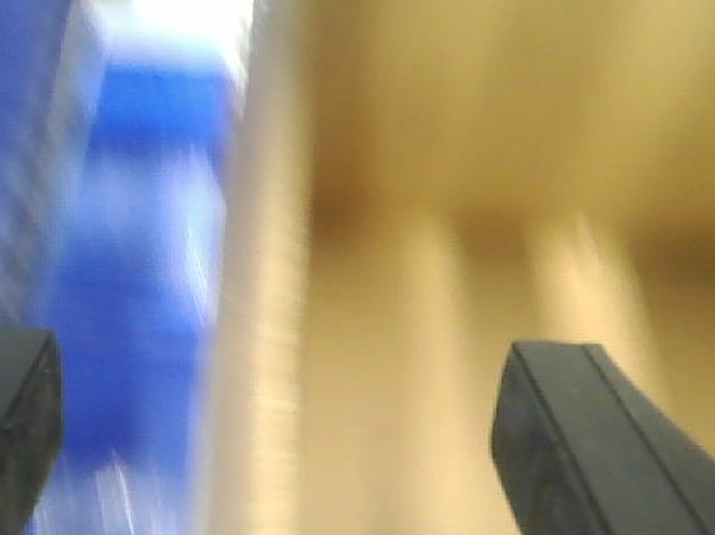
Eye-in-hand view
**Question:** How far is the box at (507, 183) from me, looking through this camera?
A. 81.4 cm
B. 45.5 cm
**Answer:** B

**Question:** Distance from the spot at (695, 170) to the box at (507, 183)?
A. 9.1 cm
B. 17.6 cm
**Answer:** A

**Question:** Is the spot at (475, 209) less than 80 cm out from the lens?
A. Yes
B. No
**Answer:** A

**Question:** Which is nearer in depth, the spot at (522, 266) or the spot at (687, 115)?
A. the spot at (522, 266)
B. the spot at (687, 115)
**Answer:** B

